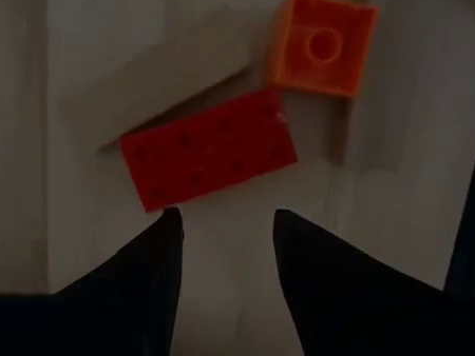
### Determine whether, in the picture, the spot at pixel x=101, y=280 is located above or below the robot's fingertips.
In the picture, the spot at pixel x=101, y=280 is below the robot's fingertips.

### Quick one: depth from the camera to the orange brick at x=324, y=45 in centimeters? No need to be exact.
Roughly 12cm.

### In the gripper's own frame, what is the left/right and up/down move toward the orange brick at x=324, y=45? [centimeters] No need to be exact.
You'd move 3cm right and 6cm up.

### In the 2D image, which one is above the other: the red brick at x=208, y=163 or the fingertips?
In the 2D image, the red brick at x=208, y=163 is above the fingertips.

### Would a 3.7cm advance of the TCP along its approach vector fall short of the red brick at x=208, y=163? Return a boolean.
false

